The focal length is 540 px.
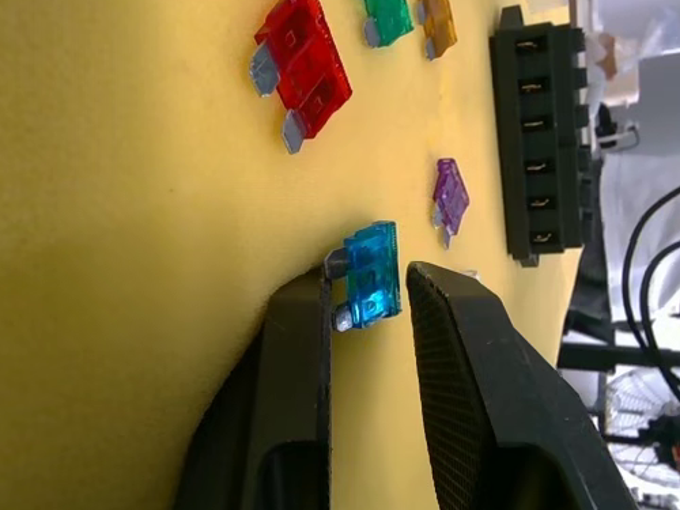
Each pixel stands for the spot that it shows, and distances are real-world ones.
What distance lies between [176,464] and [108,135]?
0.040 metres

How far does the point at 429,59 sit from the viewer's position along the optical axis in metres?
0.149

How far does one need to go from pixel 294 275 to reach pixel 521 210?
16.8 centimetres

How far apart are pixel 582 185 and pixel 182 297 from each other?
8.24 inches

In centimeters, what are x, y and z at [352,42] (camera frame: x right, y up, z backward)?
(0.2, 4.4, -10.7)

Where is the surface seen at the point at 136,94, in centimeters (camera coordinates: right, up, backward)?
(-2.4, 1.9, -5.9)

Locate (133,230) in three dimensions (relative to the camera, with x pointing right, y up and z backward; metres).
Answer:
(-0.024, 0.003, -0.059)

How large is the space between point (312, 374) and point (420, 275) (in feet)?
0.126

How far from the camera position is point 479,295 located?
0.082m

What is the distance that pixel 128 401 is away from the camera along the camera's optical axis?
58 mm

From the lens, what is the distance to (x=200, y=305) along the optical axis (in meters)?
0.067

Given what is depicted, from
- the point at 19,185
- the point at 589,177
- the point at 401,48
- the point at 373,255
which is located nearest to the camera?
the point at 19,185

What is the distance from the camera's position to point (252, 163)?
78mm

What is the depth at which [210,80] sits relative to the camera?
70 mm

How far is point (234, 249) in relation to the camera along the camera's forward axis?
2.89 inches

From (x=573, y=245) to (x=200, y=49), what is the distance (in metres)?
0.205

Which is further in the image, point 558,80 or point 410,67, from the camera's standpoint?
point 558,80

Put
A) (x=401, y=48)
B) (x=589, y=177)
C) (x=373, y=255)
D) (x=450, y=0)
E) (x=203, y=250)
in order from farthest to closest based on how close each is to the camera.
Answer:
1. (x=589, y=177)
2. (x=450, y=0)
3. (x=401, y=48)
4. (x=373, y=255)
5. (x=203, y=250)

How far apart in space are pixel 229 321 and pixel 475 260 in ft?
0.429

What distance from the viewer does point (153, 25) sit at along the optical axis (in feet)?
0.201

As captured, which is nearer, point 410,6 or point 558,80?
point 410,6

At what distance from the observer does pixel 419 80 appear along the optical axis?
142mm

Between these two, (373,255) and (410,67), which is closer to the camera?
(373,255)
